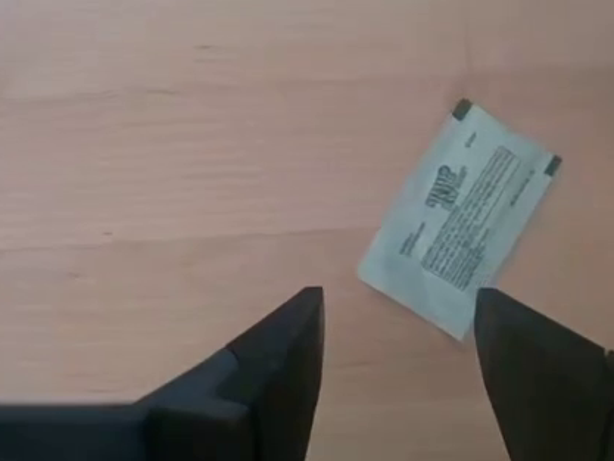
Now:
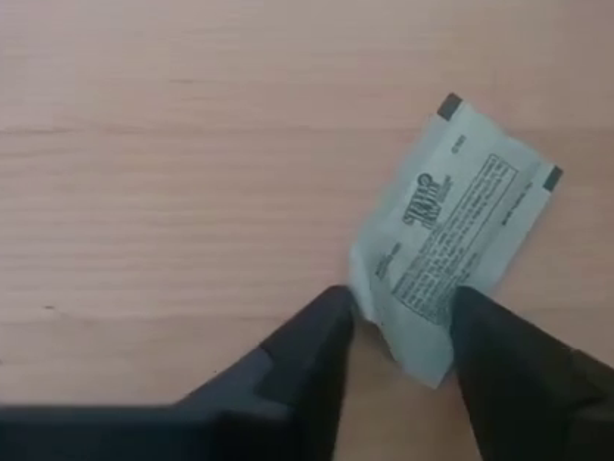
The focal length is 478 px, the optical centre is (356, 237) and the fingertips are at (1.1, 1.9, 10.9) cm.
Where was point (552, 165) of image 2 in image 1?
[551, 156]
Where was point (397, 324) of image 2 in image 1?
[423, 286]
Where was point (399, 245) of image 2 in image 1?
[424, 223]
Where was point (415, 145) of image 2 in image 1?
[435, 140]
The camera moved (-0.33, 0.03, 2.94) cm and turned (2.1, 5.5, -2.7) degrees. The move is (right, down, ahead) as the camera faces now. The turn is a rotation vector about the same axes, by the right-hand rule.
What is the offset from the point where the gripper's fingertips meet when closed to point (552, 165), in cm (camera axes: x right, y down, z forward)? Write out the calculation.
In image 1: (551, 156)
Lens distortion: small
Without the rotation = (551, 156) rotated by (-2.1, -5.5, 2.7) degrees = (502, 184)
Parallax in x = 502 − 552 = -50 px
Pixels from centre = 502 − 356 = 146 px
Depth = (focal length × move right − pixels from centre × move ahead) / parallax = (478 × (-0.33) − 146 × 2.94) / (-50) = (-157.74 − 429.24) / (-50) = -586.98 / (-50) = 11.7 cm
Right of the camera = (x − centre x) × depth / focal length = (552 − 356) × 11.7 / 478 = 4.8 cm
Down from the camera = (y − centre y) × depth / focal length = (165 − 237) × 11.7 / 478 = -1.8 cm
Offset = (right, down, depth) − fingertips = (4.8, -1.8, 11.7) − (1.1, 1.9, 10.9) = (3.7, -3.7, 0.8) cm
Between the fingers? no
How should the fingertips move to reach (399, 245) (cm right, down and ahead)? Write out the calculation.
In image 1: (424, 223)
Lens distortion: small
Without the rotation = (424, 223) rotated by (-2.1, -5.5, 2.7) degrees = (378, 243)
Parallax in x = 378 − 399 = -21 px
Pixels from centre = 378 − 356 = 22 px
Depth = (focal length × move right − pixels from centre × move ahead) / parallax = (478 × (-0.33) − 22 × 2.94) / (-21) = (-157.74 − 64.68) / (-21) = -222.42 / (-21) = 10.6 cm
Right of the camera = (x − centre x) × depth / focal length = (399 − 356) × 10.6 / 478 = 1.0 cm
Down from the camera = (y − centre y) × depth / focal length = (245 − 237) × 10.6 / 478 = 0.2 cm
Offset = (right, down, depth) − fingertips = (1.0, 0.2, 10.6) − (1.1, 1.9, 10.9) = (-0.1, -1.7, -0.3) cm
Between the fingers? maybe
